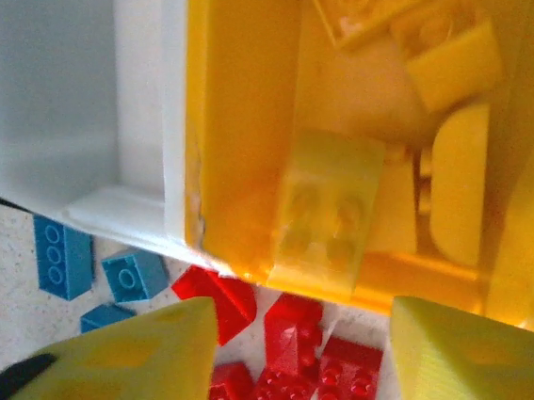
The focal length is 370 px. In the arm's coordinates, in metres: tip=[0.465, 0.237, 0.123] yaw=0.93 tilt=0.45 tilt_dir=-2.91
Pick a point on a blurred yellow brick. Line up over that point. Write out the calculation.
Blurred yellow brick: at (323, 217)
Going straight down, the gripper lands at: (349, 246)
Offset right in the picture ≈ -0.009 m
Offset up in the picture ≈ 0.011 m
Picture right, in the arm's axes = (cos(yaw), sin(yaw)) = (cos(0.93), sin(0.93)) = (0.598, 0.802)
Picture up, in the arm's axes = (-sin(yaw), cos(yaw)) = (-0.802, 0.598)
Move = offset right × picture right + offset up × picture up = -0.009 × (0.598, 0.802) + 0.011 × (-0.802, 0.598) = (-0.014, -0.001) m
Goal = tip + move = (0.465, 0.237) + (-0.014, -0.001) = (0.451, 0.236) m
Length of the move = √((-0.014)² + (-0.001)²) = 0.014 m
Lined up before moving (within 0.02 m)? 0.014 < 0.02, so yes
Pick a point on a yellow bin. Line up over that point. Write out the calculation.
Yellow bin: at (239, 108)
Going straight down, the gripper lands at: (349, 246)
Offset right in the picture ≈ -0.042 m
Offset up in the picture ≈ 0.053 m
Picture right, in the arm's axes = (cos(yaw), sin(yaw)) = (cos(0.93), sin(0.93)) = (0.598, 0.802)
Picture up, in the arm's axes = (-sin(yaw), cos(yaw)) = (-0.802, 0.598)
Move = offset right × picture right + offset up × picture up = -0.042 × (0.598, 0.802) + 0.053 × (-0.802, 0.598) = (-0.068, -0.002) m
Goal = tip + move = (0.465, 0.237) + (-0.068, -0.002) = (0.397, 0.235) m
Length of the move = √((-0.068)² + (-0.002)²) = 0.068 m
Lined up before moving (within 0.02 m)? 0.068 ≥ 0.02, so no
